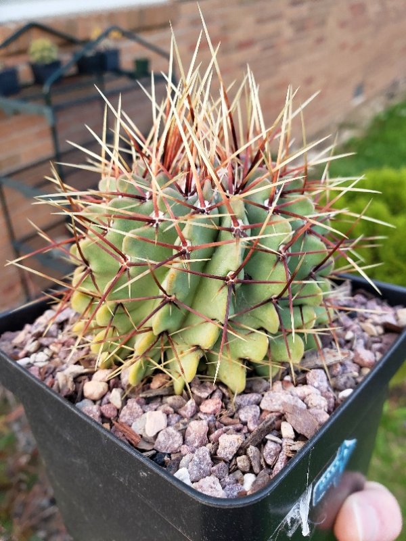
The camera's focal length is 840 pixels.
Distance of the wood chip at pixel <327, 360> relative to the blue label at pixel <333, 471> (inches)? Answer: Somewhere around 1.7 inches.
Find the true width of the small pebble at pixel <279, 401>. Measure in inches. Answer: It's about 0.4 inches across.
Work out how long the small pebble at pixel <279, 401> is. Measure in inches. Answer: Roughly 0.6 inches.
Please, the length of the wood chip at pixel <327, 360> (inches)? Answer: Estimated 0.8 inches.
